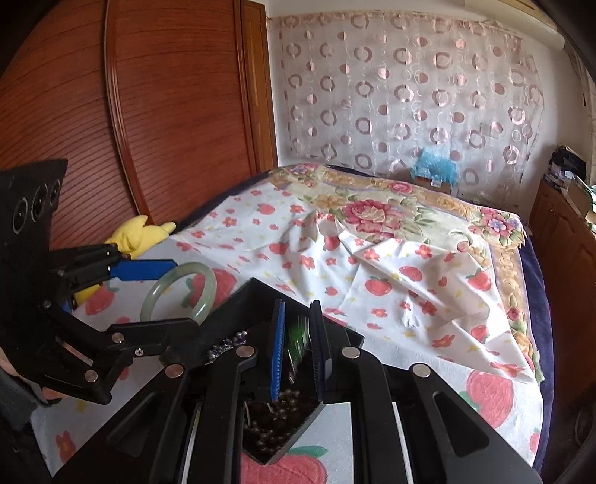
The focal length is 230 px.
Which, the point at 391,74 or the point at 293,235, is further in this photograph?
the point at 391,74

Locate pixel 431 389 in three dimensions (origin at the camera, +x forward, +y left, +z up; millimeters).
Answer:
(54, -43, -45)

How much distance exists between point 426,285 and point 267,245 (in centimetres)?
53.5

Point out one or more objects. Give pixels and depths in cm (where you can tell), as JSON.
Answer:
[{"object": "wooden wardrobe", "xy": [149, 111], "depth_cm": 62.4}, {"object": "green pendant", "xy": [298, 335]}, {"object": "box", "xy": [242, 297], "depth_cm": 22.5}]

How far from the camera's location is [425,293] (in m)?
0.558

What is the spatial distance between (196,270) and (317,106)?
202.6cm

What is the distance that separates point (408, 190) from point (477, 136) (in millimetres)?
961

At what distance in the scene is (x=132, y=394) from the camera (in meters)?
0.171

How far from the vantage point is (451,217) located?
87.9 centimetres

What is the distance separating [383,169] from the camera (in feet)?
5.820

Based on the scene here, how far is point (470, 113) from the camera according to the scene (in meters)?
1.097

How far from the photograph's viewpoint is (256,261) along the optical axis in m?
0.636

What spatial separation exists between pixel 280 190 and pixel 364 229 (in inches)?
17.86

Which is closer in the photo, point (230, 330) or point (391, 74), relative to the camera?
point (230, 330)

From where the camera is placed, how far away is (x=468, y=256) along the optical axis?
55.4cm

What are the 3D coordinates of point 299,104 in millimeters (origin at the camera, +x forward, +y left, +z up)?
(1779, -23, 1330)

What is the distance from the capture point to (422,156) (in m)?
1.531

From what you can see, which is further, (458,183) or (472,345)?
(458,183)
